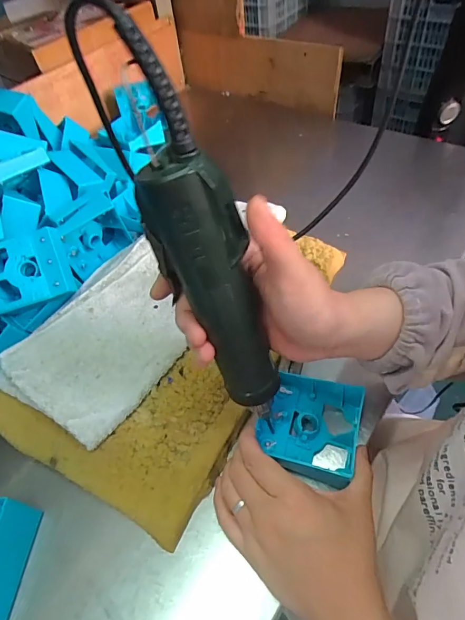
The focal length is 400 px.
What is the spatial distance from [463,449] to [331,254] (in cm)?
28.3

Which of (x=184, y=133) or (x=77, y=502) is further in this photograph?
(x=77, y=502)

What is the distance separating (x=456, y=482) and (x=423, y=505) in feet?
0.13

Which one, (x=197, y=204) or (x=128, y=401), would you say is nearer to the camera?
(x=197, y=204)

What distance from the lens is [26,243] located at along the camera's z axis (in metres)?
0.46

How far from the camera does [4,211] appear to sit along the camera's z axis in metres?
0.48

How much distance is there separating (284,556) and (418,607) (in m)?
0.09

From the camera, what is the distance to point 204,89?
0.85 meters

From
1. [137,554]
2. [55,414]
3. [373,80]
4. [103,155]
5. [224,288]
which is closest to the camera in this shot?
[224,288]

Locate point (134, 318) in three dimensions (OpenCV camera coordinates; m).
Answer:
(-0.110, 0.009, 0.446)

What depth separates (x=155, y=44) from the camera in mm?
814

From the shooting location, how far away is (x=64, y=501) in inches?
14.01

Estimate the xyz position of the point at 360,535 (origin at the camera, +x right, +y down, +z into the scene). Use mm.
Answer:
(93, 164, 289)

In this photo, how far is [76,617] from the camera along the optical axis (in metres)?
0.30

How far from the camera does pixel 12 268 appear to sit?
0.46 m

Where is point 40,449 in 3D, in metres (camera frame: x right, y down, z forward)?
(-0.180, 0.132, 0.374)

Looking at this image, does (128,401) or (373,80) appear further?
(373,80)

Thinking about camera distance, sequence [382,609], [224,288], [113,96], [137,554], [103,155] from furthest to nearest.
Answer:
1. [113,96]
2. [103,155]
3. [137,554]
4. [382,609]
5. [224,288]

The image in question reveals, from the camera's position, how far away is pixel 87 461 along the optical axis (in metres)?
0.36

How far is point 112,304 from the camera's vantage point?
45.5 centimetres

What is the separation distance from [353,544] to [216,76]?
2.817 ft

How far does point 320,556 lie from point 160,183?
26.0cm

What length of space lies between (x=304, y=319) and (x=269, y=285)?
0.097 feet
